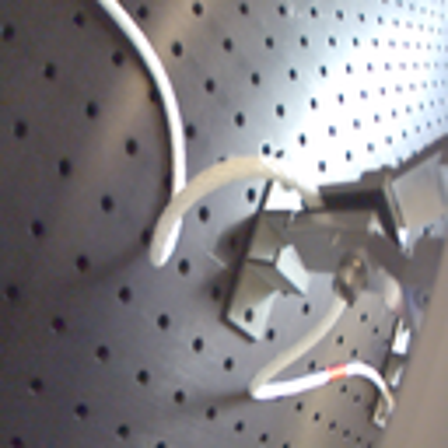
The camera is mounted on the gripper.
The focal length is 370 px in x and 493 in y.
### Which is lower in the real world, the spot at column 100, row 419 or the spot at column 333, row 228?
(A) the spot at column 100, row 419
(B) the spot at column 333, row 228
A

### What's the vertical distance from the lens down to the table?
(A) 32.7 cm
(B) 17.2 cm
B

